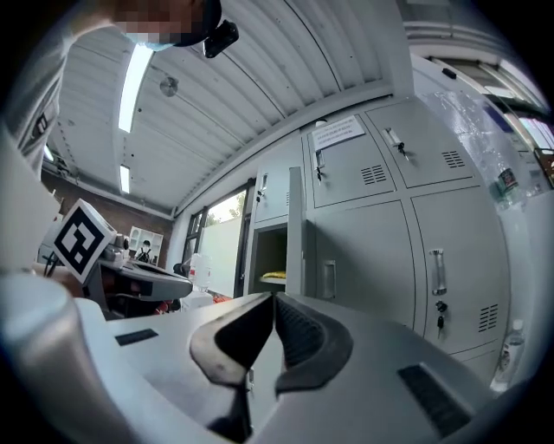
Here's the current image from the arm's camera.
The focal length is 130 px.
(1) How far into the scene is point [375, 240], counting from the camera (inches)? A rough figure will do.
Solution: The camera is 12 inches from point [375, 240].
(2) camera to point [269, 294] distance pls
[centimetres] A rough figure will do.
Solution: The camera is 10 centimetres from point [269, 294].
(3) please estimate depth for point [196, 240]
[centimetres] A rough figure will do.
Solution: The depth is 272 centimetres.
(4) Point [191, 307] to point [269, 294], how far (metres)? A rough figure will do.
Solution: Roughly 1.56 metres in a straight line.
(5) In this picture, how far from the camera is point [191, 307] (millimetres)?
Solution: It's about 1101 millimetres away.
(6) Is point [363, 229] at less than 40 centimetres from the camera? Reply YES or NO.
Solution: YES
